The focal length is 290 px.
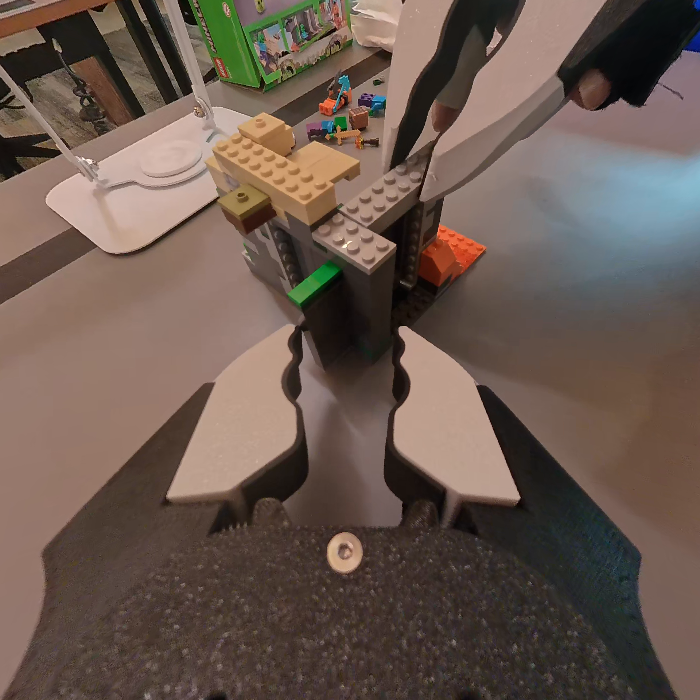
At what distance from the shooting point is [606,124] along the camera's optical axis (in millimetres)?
290

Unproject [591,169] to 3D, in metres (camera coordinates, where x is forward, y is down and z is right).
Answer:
(0.259, -0.159, 0.213)

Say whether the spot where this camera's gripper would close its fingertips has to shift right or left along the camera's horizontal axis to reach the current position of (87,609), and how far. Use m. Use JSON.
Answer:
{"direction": "left", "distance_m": 0.039}

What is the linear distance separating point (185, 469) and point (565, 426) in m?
0.178

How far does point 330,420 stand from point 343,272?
0.086m

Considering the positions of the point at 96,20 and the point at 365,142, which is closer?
the point at 365,142

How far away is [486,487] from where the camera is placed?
64 millimetres

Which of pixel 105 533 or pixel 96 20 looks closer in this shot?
pixel 105 533

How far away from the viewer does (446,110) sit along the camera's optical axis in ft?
0.500

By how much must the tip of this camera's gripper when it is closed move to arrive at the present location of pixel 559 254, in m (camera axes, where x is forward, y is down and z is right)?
(0.071, -0.061, 0.154)

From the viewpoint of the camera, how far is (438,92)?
0.406 feet

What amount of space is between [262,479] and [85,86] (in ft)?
9.278

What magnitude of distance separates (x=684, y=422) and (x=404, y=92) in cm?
21.0

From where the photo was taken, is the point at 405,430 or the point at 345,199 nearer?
the point at 405,430

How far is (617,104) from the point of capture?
0.306 metres

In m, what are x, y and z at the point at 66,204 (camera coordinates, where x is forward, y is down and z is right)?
(0.288, -0.142, -0.278)

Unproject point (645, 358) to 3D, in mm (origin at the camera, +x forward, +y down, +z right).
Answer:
(171, 5, 172)

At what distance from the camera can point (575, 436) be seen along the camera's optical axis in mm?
154

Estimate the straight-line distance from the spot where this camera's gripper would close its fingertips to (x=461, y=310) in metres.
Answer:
0.095

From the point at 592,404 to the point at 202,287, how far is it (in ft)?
0.876

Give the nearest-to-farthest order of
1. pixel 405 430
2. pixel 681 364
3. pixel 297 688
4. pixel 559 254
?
1. pixel 297 688
2. pixel 405 430
3. pixel 681 364
4. pixel 559 254

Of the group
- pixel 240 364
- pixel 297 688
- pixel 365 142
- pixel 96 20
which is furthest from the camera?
pixel 96 20

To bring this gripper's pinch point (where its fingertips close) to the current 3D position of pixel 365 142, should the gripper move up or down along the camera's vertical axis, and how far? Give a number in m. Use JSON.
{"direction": "up", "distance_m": 0.204}

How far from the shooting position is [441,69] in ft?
0.376

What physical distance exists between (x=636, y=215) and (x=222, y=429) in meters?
0.321

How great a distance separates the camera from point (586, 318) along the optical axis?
0.187 m

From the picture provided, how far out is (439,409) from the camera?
8.3cm
